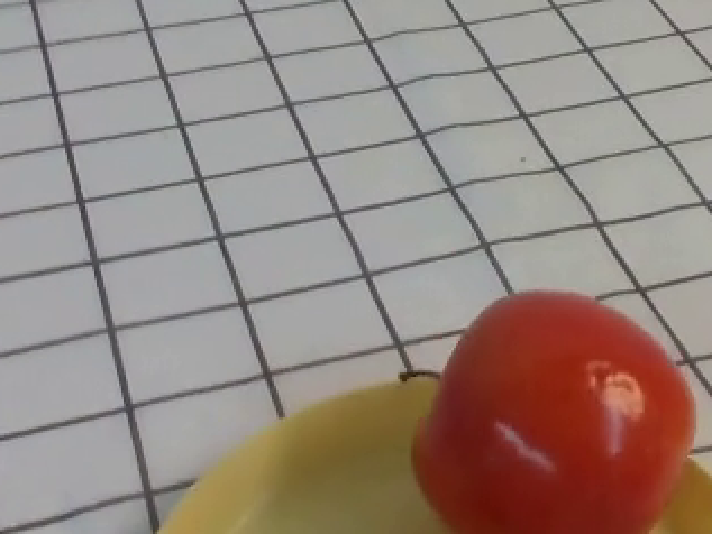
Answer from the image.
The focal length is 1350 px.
Say the depth of point x=178, y=324.
About 19.5 in
How far from the camera would you say point x=540, y=45 is?
About 24.3 in
Find the distance between point x=497, y=164 and the camera.
About 21.8 in
Tell me: point x=647, y=360 or point x=7, y=530, which is nearer the camera?
Point x=647, y=360
Along the viewing direction, how far away is point x=704, y=505?
About 15.8 in
